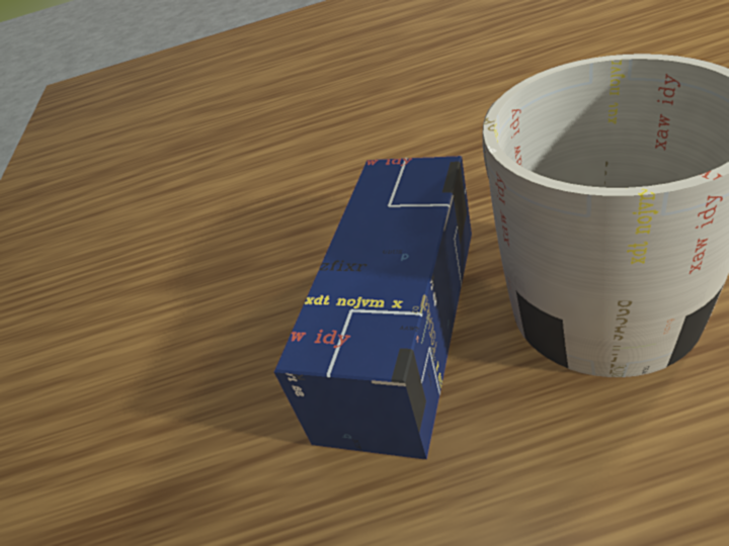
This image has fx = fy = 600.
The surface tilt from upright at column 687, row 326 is 5°.
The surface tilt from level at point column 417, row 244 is 0°.
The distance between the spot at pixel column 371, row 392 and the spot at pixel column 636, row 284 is 10.0 cm.
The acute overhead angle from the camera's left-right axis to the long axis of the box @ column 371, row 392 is 75°.
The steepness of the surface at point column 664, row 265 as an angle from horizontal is 88°.
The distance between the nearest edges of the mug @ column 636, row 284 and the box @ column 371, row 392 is 1.1 cm.
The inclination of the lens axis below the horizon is 41°.
